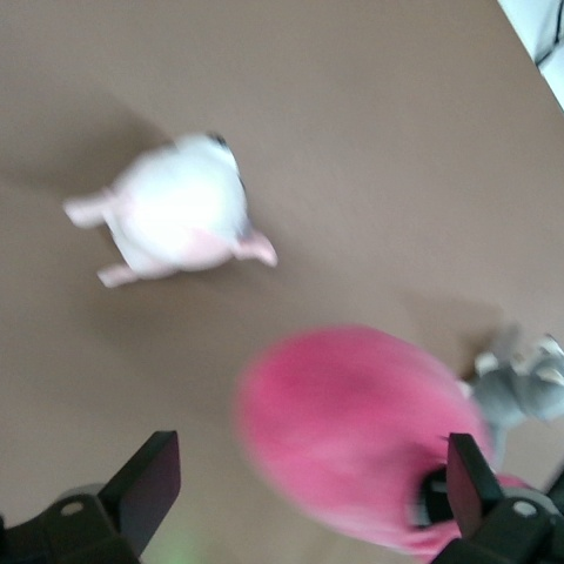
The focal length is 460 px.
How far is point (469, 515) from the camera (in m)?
0.123
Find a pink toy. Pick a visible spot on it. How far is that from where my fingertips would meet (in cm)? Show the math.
Where the fingertips would meet: pixel (313, 459), depth ≈ 16.4 cm
Pink toy: pixel (347, 410), depth ≈ 20.9 cm
Forward = object depth − fingertip depth = 20.9 − 16.4 = 4.5 cm
Right of the fingertips ≈ 1.3 cm
Down from the fingertips ≈ -0.5 cm
Distance = √(forward² + right² + down²) = √(4.5² + 1.3² + (-0.5)²) = 4.7 cm
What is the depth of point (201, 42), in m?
0.459
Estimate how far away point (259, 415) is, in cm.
22.7
